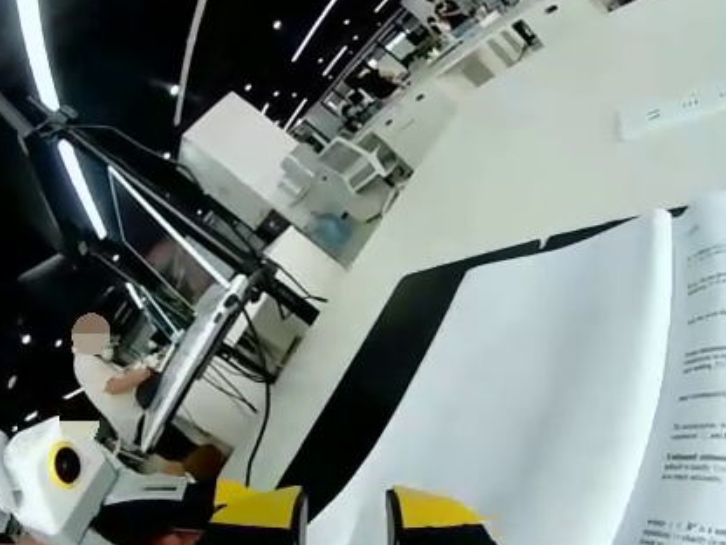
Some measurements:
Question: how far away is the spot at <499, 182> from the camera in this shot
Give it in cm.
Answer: 39.2 cm

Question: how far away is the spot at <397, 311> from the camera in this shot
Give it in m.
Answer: 0.371 m

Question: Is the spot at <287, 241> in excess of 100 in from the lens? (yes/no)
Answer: No

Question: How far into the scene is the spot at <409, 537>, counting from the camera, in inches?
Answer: 3.0 in

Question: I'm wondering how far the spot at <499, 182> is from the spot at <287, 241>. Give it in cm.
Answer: 166.7 cm

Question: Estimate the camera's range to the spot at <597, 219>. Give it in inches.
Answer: 8.9 in

